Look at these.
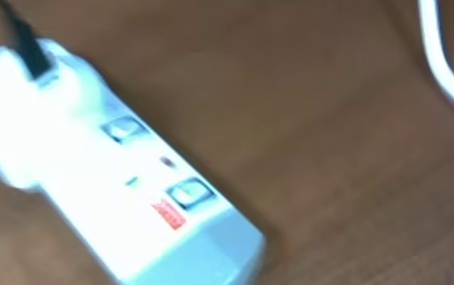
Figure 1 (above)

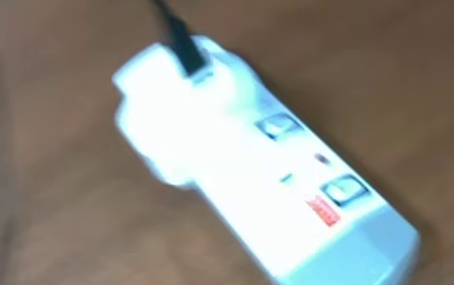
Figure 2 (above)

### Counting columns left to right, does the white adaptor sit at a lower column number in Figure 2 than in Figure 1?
no

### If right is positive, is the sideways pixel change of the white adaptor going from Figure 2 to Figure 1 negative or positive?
negative

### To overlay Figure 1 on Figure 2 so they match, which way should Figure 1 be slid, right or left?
right

